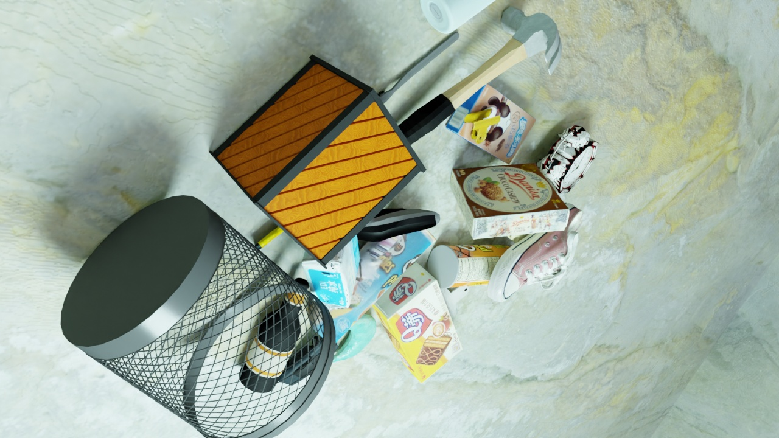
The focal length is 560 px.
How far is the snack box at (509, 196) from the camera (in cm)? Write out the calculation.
Edge pixels: (459, 204), (560, 197)
True span across the view ~ 15.9 cm
Span in pixels = sqrt((560 - 459)**2 + (204 - 197)**2) = 101 px
Distance = focal length * true span / span in pixels = 560 * 15.9 / 101 = 88.2 cm
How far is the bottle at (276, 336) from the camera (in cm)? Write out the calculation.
Edge pixels: (296, 293), (251, 390)
True span across the view ~ 15.9 cm
Span in pixels = sqrt((296 - 251)**2 + (390 - 293)**2) = 107 px
Distance = focal length * true span / span in pixels = 560 * 15.9 / 107 = 83.2 cm
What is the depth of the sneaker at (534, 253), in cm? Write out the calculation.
Edge pixels: (488, 294), (577, 236)
True span across the view ~ 18.8 cm
Span in pixels = sqrt((577 - 488)**2 + (294 - 236)**2) = 106 px
Distance = focal length * true span / span in pixels = 560 * 18.8 / 106 = 99.3 cm
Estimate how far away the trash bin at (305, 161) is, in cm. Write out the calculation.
Edge pixels: (255, 205), (374, 90)
True span across the view ~ 19.8 cm
Span in pixels = sqrt((374 - 255)**2 + (205 - 90)**2) = 165 px
Distance = focal length * true span / span in pixels = 560 * 19.8 / 165 = 67.2 cm
